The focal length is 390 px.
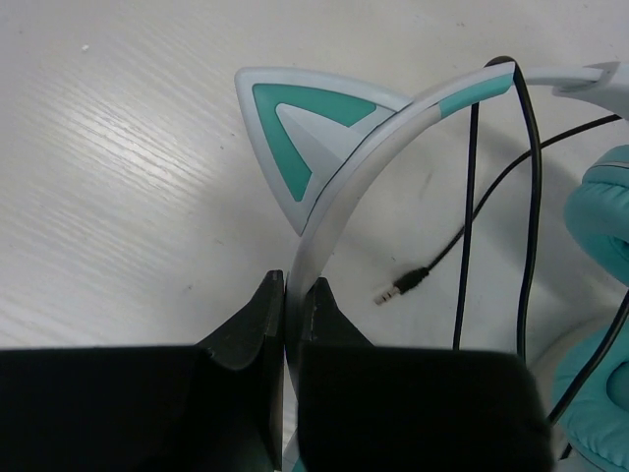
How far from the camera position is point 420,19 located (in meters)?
0.198

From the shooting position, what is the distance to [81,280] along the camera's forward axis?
17.5 centimetres

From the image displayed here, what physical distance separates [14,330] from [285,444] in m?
0.139

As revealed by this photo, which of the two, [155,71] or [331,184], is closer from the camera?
[331,184]

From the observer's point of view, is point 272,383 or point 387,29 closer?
point 272,383

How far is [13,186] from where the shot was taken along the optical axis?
0.166 m

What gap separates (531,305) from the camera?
0.231 m

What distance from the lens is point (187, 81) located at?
17.7 cm

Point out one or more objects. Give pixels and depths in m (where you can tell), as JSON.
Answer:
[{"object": "black cable", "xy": [535, 197]}, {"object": "cat ear", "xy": [295, 137], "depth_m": 0.114}]

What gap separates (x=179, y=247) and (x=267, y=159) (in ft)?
0.286

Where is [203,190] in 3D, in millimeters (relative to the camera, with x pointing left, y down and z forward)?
(53, -23, 183)

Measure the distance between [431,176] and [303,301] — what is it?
0.128m

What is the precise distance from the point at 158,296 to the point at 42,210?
62 mm

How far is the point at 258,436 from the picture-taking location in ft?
0.220

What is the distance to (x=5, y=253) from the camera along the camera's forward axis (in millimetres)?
167

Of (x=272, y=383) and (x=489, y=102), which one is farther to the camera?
(x=489, y=102)

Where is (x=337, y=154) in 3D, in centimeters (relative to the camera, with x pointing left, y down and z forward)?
(-0.7, -2.5, 11.4)

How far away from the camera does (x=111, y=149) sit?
0.566 feet
